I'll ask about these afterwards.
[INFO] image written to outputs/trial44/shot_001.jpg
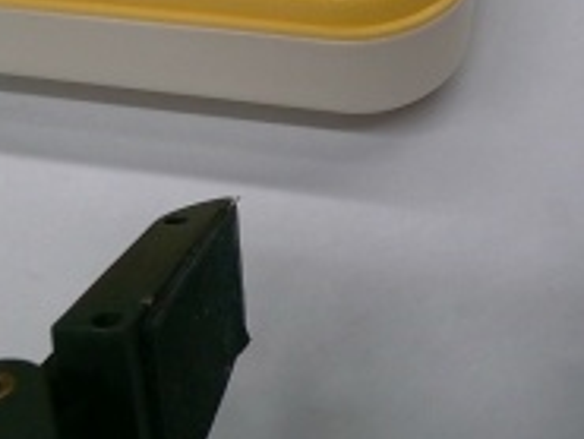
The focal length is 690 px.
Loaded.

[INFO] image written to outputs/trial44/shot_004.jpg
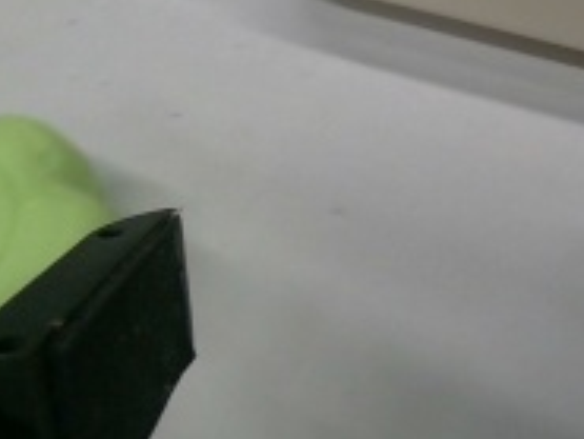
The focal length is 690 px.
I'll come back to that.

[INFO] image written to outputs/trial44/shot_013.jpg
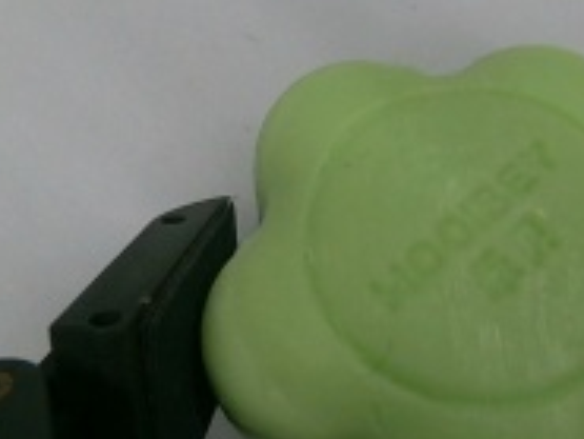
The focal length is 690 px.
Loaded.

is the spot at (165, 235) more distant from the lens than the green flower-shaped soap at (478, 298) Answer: yes
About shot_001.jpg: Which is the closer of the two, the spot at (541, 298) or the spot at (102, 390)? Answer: the spot at (102, 390)
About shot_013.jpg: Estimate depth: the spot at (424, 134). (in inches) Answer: 3.0in
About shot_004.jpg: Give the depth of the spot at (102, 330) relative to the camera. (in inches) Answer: 2.9in
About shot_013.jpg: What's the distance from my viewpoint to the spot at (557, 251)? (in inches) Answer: 2.5in
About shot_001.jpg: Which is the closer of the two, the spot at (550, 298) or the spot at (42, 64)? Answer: the spot at (550, 298)
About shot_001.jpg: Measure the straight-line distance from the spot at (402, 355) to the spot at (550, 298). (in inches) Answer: 1.1in
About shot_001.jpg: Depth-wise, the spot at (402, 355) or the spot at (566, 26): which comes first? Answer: the spot at (402, 355)
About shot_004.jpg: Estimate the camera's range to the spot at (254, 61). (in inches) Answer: 7.4in
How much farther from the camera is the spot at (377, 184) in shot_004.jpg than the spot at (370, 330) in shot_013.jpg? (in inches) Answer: 3.2in
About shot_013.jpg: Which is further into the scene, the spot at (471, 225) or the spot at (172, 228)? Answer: the spot at (172, 228)
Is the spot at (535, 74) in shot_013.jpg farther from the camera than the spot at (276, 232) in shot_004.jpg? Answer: no
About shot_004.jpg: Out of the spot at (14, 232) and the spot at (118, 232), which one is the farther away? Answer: the spot at (14, 232)
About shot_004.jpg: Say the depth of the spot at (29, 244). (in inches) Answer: 5.1in
